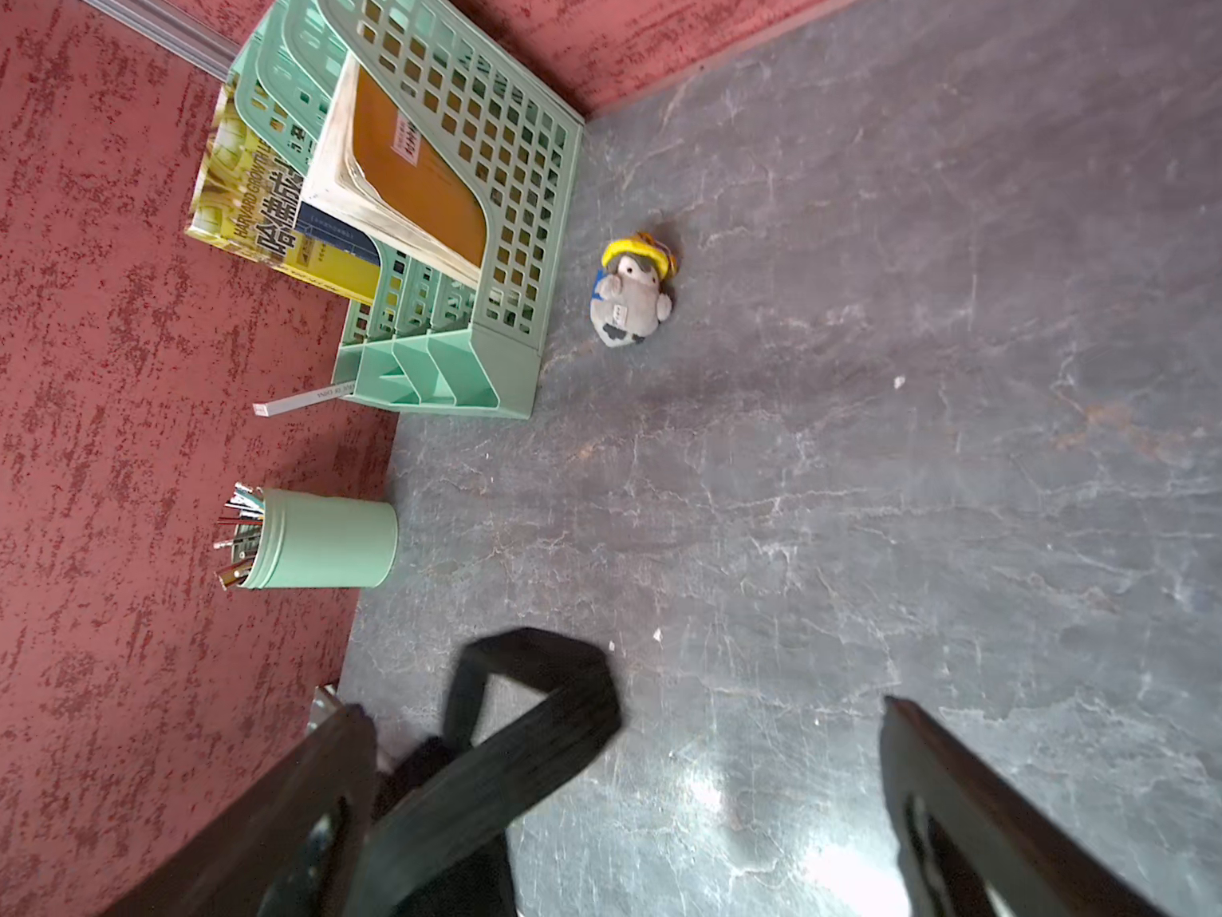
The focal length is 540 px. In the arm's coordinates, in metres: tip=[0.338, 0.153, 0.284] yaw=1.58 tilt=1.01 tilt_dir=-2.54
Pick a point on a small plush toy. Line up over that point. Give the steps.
Small plush toy: pixel (629, 307)
Where the gripper would land: (956, 662)
Error right in the picture: about -0.182 m
Error up in the picture: about 0.244 m
Picture right, in the arm's axes = (cos(yaw), sin(yaw)) = (cos(1.58), sin(1.58)) = (-0.009, 1.000)
Picture up, in the arm's axes = (-sin(yaw), cos(yaw)) = (-1.000, -0.009)
Move = error right * picture right + error up * picture up = -0.182 * (-0.009, 1.000) + 0.244 * (-1.000, -0.009) = (-0.242, -0.184) m
Goal = tip + move = (0.338, 0.153) + (-0.242, -0.184) = (0.096, -0.031) m
Length of the move = sqrt((-0.242)^2 + (-0.184)^2) = 0.304 m
Already lined up (within 0.02 m)? 0.304 >= 0.02, so no
